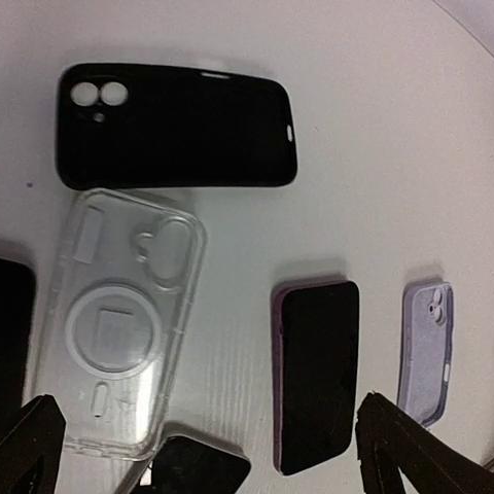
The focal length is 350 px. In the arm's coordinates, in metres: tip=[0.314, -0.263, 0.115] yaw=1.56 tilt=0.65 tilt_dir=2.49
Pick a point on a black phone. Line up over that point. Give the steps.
Black phone: at (187, 465)
Spot straight below the gripper: (128, 343)
Gap right in the picture ~ 0.032 m
Gap up in the picture ~ -0.085 m
Picture right, in the arm's axes = (cos(yaw), sin(yaw)) = (cos(1.56), sin(1.56)) = (0.011, 1.000)
Picture up, in the arm's axes = (-sin(yaw), cos(yaw)) = (-1.000, 0.011)
Move = gap right * picture right + gap up * picture up = 0.032 * (0.011, 1.000) + (-0.085) * (-1.000, 0.011) = (0.085, 0.031) m
New position = tip + move = (0.314, -0.263) + (0.085, 0.031) = (0.399, -0.232) m
Length of the move = sqrt(0.085**2 + 0.031**2) = 0.090 m
Lined up before the move (within 0.02 m)? 0.090 >= 0.02, so no
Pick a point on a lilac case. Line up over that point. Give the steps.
Lilac case: at (427, 301)
Spot straight below the gripper: (128, 343)
Gap right in the picture ~ 0.275 m
Gap up in the picture ~ 0.008 m
Picture right, in the arm's axes = (cos(yaw), sin(yaw)) = (cos(1.56), sin(1.56)) = (0.011, 1.000)
Picture up, in the arm's axes = (-sin(yaw), cos(yaw)) = (-1.000, 0.011)
Move = gap right * picture right + gap up * picture up = 0.275 * (0.011, 1.000) + 0.008 * (-1.000, 0.011) = (-0.005, 0.275) m
New position = tip + move = (0.314, -0.263) + (-0.005, 0.275) = (0.309, 0.012) m
Length of the move = sqrt((-0.005)**2 + 0.275**2) = 0.275 m
Lined up before the move (within 0.02 m)? 0.275 >= 0.02, so no
